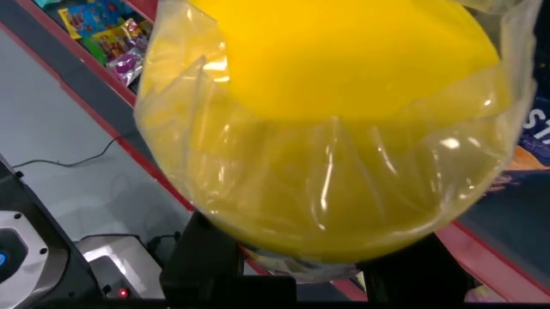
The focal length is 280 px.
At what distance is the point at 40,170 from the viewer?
1.170m

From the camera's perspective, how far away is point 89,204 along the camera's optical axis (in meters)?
1.144

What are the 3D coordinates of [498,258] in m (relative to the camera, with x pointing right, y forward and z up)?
(0.232, 0.295, -0.106)

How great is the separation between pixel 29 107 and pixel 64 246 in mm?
1224

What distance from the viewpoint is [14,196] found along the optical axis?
377 millimetres

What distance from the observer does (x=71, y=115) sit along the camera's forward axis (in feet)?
4.088

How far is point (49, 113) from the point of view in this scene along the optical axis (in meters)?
1.236

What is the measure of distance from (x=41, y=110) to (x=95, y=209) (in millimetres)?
520

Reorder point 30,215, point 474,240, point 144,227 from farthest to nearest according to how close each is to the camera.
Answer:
point 144,227
point 30,215
point 474,240

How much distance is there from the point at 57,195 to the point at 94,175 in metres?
0.150

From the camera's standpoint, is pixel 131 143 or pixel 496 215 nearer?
pixel 496 215

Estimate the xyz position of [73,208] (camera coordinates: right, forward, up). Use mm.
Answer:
(-803, 1131, -208)

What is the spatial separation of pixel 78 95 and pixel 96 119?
0.417 ft

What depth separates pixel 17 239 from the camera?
0.353m

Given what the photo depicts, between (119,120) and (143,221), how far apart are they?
1.413 ft

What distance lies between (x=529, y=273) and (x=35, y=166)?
5.025 ft

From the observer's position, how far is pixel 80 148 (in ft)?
3.958

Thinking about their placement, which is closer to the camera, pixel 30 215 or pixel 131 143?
pixel 30 215

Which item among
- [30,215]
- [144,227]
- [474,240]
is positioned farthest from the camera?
[144,227]

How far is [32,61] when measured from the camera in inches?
51.46

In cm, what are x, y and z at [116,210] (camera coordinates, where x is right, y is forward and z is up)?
(-64.0, 114.7, -22.1)

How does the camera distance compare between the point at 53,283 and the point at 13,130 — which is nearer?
the point at 53,283

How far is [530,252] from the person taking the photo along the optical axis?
0.972ft
